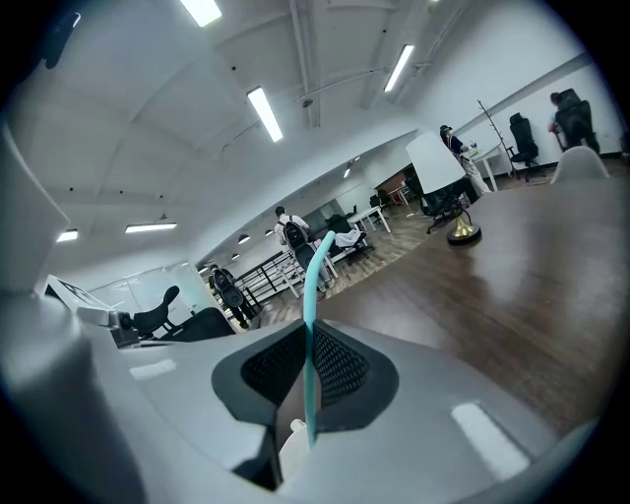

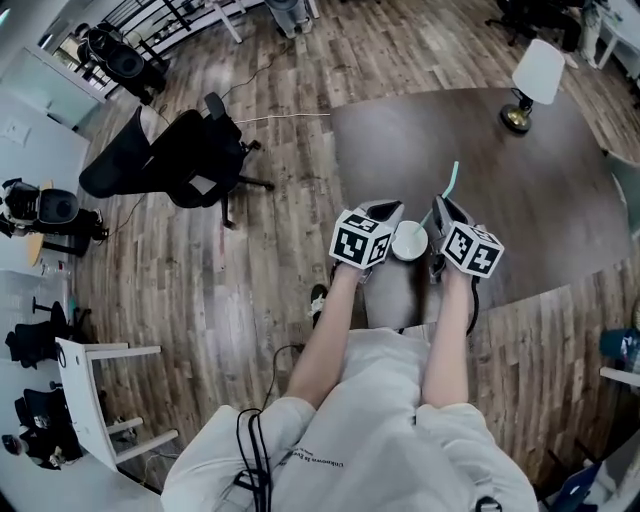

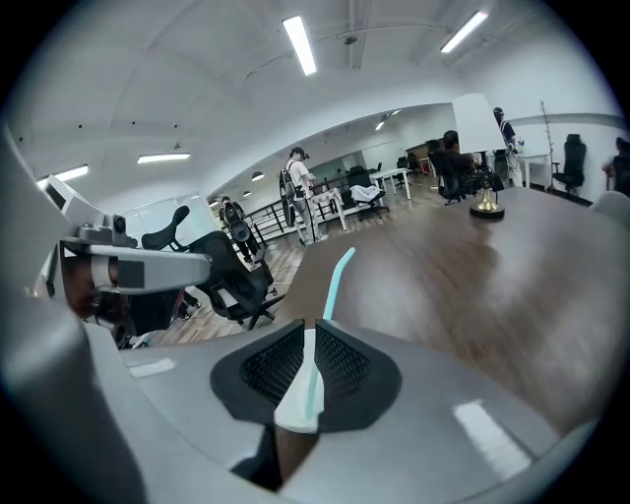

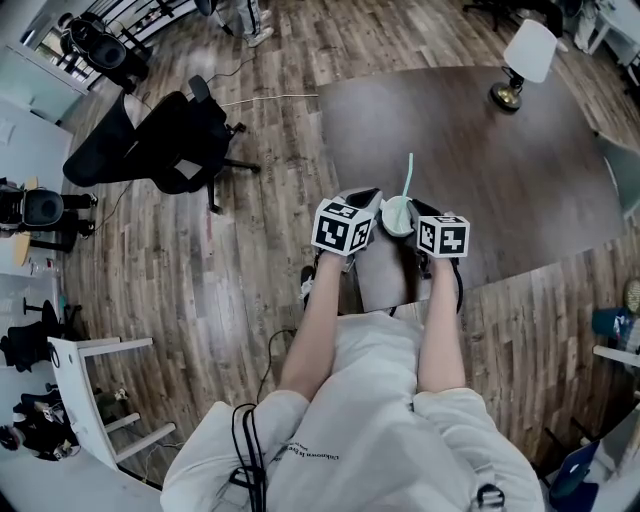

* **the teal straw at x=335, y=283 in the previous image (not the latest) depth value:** 0.16 m
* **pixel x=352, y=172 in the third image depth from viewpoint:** 2.86 m
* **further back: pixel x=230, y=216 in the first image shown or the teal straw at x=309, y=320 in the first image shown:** Pixel x=230, y=216 in the first image shown
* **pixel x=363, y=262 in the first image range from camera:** 2.68 m
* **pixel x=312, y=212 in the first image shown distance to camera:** 5.32 m
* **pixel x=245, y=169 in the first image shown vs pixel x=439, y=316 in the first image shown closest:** Pixel x=439, y=316 in the first image shown
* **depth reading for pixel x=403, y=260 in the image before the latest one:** 0.33 m
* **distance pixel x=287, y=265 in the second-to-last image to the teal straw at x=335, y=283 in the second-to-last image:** 2.23 m
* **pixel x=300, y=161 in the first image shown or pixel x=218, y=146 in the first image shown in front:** Pixel x=218, y=146 in the first image shown
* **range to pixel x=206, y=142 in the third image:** 2.82 m
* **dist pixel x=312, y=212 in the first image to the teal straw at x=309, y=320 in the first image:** 5.39 m
